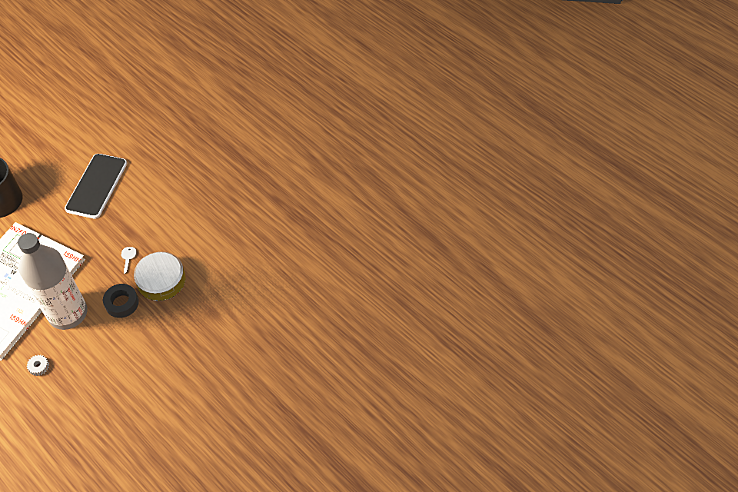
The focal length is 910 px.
What is the true 3D distance from the gear @ (35, 362) to the can @ (159, 276)?
Answer:
approximately 0.25m
What's the distance from my viewpoint to the phone @ (96, 186)?
Answer:
approximately 1.72m
Give me the depth of the can @ (159, 276).
Answer:
approximately 1.58m
How far does the camera sit from the gear @ (35, 362)?
Answer:
approximately 1.52m
Tell me the distance from the camera to pixel (19, 254).
Answer:
approximately 1.63m
Give me the depth of pixel (96, 177).
Answer:
approximately 1.73m
Distance between the phone @ (96, 186) and pixel (114, 161) please
Answer:
approximately 0.07m
Need depth of pixel (4, 234) from the camera.
Answer:
approximately 1.65m
